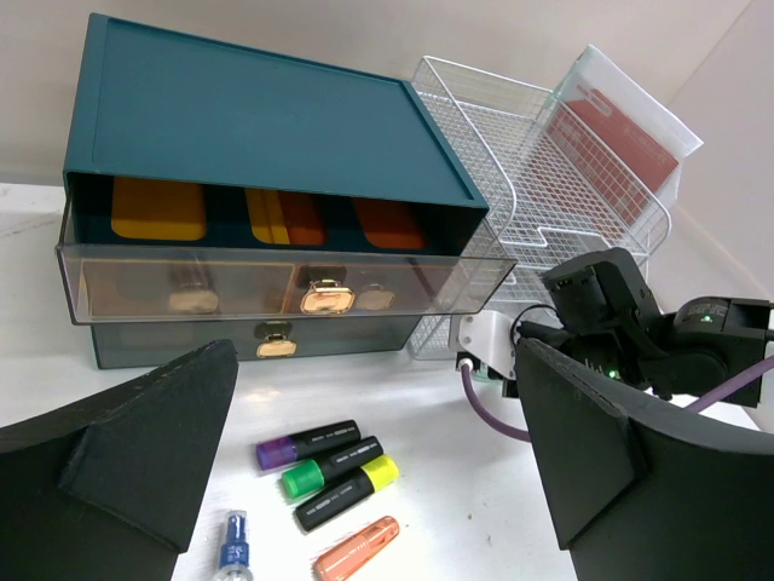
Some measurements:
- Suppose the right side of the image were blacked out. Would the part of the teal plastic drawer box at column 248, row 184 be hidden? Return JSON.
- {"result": "no"}
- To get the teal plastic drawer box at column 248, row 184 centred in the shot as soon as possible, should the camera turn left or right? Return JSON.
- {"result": "left"}
